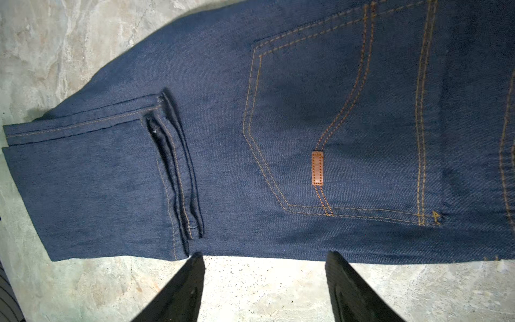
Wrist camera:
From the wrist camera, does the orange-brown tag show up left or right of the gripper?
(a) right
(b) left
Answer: a
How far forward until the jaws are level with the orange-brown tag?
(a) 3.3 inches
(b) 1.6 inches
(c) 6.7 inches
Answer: a
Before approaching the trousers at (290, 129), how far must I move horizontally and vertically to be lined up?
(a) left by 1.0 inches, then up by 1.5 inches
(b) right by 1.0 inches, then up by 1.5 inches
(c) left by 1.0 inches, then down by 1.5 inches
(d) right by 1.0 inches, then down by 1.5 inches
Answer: b
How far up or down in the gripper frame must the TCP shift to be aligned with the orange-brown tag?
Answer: Up by 0.8 inches.
